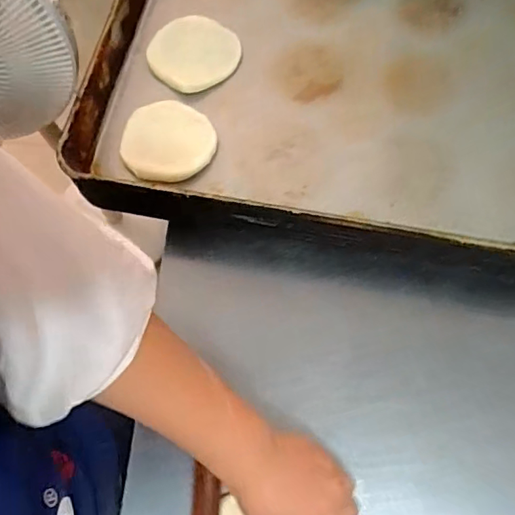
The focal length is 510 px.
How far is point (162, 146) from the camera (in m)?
0.569
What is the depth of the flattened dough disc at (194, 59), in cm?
62.5
